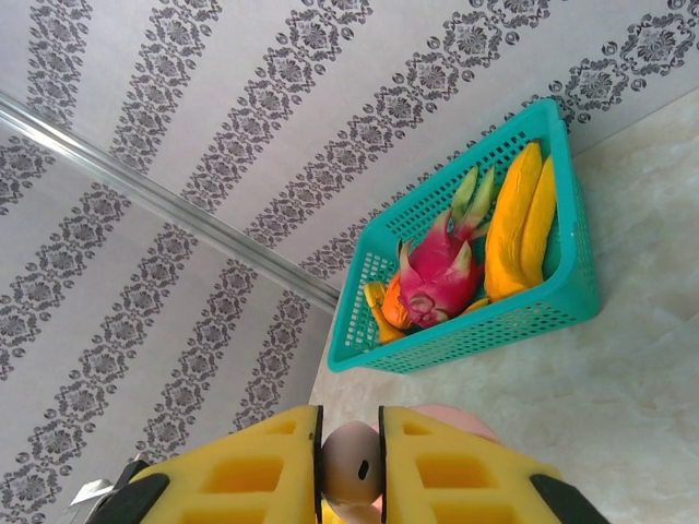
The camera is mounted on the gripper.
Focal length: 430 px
Input: depth from camera for pixel x=389, y=317
(Unit: millimetres) Tell me briefly.
Output: It's 605 mm away.
Input: Looking at this photo, would you say pixel x=82, y=234 is nearer to the camera than pixel x=398, y=32?
Output: no
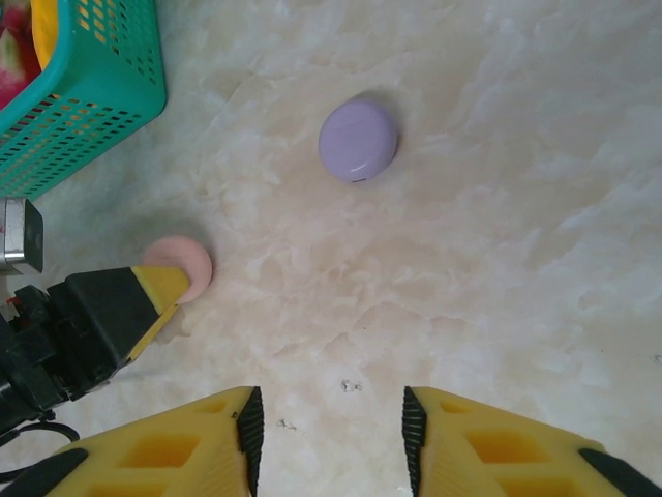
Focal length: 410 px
Input: depth from camera for pixel x=363, y=324
(Unit: millimetres) Tell me briefly.
Output: It's 243 mm away.
Input: Looking at this photo, would you say pixel x=305, y=193 is nearer to the camera than pixel x=456, y=53?
Output: no
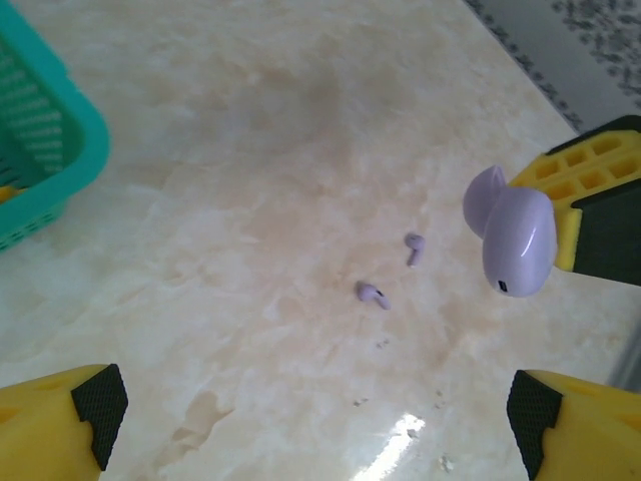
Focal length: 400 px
Input: depth from camera for pixel x=562, y=49
(Unit: millimetres) Tell me briefly.
Output: It's 570 mm away.
Input: Looking at this photo, would you say pixel x=115, y=171 is nearer to the camera than pixel x=624, y=77?
Output: yes
